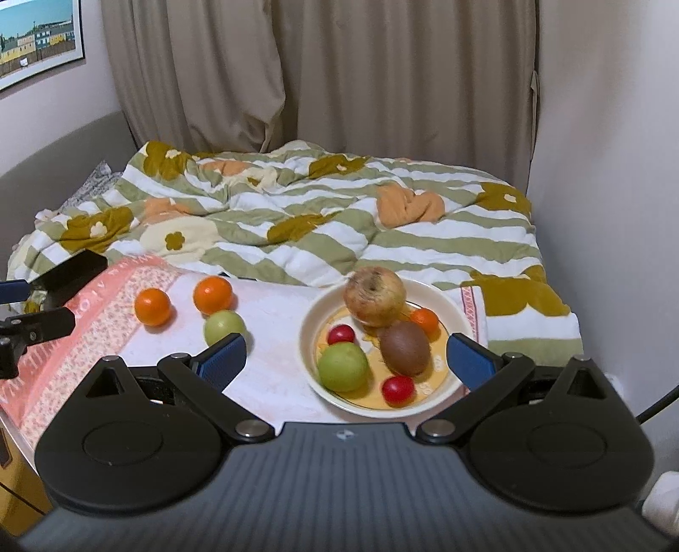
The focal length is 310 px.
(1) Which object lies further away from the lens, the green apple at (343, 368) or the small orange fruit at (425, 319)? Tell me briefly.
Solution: Probably the small orange fruit.
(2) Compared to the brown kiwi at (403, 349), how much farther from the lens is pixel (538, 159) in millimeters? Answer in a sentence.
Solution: Pixel (538, 159) sits 747 millimetres further back.
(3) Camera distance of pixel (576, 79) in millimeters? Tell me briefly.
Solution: Looks like 671 millimetres.
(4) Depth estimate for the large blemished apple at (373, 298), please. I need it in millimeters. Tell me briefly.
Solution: Around 349 millimetres.
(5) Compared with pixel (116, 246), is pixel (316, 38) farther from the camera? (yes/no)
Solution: yes
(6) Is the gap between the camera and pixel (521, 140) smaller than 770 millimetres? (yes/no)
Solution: no
